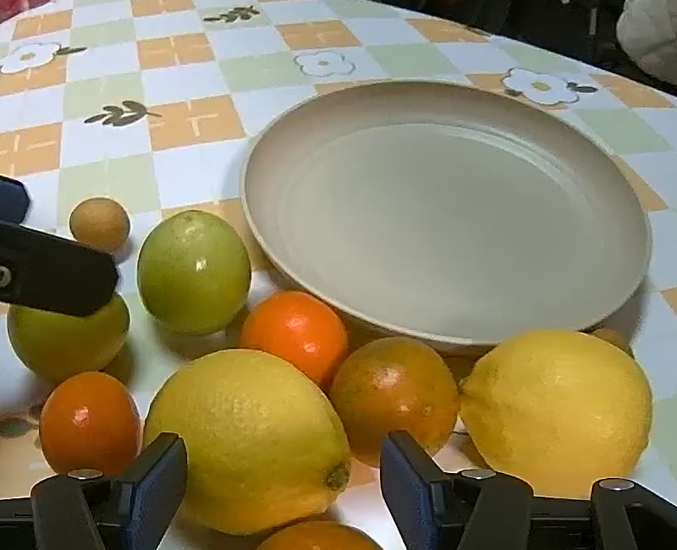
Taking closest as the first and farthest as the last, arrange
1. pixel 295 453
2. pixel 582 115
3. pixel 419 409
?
1. pixel 295 453
2. pixel 419 409
3. pixel 582 115

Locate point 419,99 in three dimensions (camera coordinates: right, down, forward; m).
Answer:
(0.048, -0.103, 0.359)

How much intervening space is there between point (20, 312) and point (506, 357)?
17.1cm

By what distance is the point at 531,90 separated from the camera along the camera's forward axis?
0.421 m

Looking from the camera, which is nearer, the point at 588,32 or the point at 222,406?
the point at 222,406

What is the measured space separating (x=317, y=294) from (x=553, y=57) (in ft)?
1.149

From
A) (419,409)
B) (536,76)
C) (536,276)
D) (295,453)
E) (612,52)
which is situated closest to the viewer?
(295,453)

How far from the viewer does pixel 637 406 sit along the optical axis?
7.09 inches

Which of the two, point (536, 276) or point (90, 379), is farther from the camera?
point (536, 276)

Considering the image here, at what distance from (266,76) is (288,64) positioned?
0.92 inches

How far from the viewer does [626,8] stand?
0.757 m

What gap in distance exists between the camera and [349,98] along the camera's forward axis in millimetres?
350

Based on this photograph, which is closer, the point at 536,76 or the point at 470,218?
the point at 470,218

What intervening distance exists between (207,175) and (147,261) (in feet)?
0.361

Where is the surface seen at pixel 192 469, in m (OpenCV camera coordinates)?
(-0.041, 0.055, 0.169)

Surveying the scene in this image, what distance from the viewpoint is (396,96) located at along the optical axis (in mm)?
357

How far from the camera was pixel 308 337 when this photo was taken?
0.218m

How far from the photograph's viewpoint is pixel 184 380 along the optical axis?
18.2cm

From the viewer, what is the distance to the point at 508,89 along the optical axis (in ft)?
1.380

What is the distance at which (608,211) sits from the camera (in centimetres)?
30.0

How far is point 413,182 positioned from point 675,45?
2.000 ft

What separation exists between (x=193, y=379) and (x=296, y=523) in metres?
0.052

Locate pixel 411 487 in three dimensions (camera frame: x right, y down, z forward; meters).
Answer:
(0.014, 0.040, 0.114)
